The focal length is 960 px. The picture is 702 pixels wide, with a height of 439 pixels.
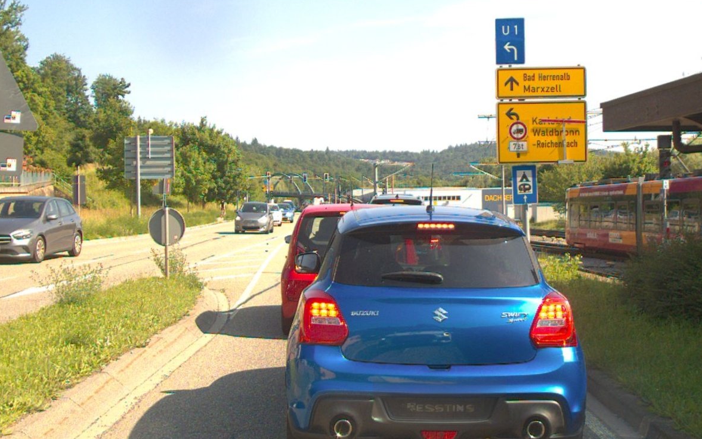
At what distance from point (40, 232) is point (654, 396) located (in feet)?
62.2

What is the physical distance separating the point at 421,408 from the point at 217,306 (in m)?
8.78

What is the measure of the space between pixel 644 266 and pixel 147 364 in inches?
231

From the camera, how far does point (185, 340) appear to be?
10.3m

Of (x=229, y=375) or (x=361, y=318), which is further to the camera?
(x=229, y=375)

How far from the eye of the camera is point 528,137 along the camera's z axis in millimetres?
19208

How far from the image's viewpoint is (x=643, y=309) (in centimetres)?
1187

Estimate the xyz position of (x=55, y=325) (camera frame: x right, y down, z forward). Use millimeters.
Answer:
(-3093, 1062, 10108)

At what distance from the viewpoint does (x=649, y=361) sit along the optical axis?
7.71m

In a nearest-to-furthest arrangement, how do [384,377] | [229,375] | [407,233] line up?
[384,377] < [407,233] < [229,375]

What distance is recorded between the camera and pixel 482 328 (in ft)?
17.2

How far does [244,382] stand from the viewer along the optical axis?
834 cm

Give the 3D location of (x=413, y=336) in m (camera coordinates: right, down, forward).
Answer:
(0.34, 0.60, 5.24)

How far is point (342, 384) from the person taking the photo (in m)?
5.19

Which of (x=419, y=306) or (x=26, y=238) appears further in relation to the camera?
(x=26, y=238)

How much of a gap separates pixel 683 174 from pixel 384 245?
117 feet

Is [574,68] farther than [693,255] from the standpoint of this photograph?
Yes

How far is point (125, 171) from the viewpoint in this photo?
5998cm

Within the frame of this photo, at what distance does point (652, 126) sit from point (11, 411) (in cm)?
1127

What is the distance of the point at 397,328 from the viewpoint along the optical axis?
207 inches

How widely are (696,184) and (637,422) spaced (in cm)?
3083

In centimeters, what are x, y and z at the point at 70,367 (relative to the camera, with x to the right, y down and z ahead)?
(-224, 113, 774)

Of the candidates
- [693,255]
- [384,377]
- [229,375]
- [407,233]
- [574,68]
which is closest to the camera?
[384,377]
